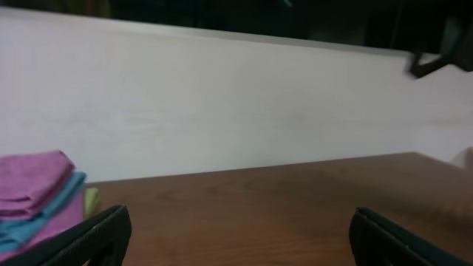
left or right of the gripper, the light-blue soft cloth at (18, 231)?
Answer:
The light-blue soft cloth at (18, 231)? left.
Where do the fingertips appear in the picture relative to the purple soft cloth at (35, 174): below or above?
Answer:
The fingertips appear below the purple soft cloth at (35, 174) in the picture.
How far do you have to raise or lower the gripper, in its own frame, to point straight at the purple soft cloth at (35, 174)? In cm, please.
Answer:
The gripper should go 14.8 centimeters down.
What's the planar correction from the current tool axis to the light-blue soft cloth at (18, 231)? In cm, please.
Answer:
Move 30.0 centimeters left and 19.3 centimeters down.
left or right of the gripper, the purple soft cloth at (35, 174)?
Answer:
The purple soft cloth at (35, 174)? left.
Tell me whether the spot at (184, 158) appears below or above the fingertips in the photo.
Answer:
The spot at (184, 158) appears above the fingertips in the photo.
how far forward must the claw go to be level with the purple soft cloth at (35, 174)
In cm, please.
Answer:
Roughly 23.4 centimeters.
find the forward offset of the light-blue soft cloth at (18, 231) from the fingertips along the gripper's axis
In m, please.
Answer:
Approx. 0.162 meters.
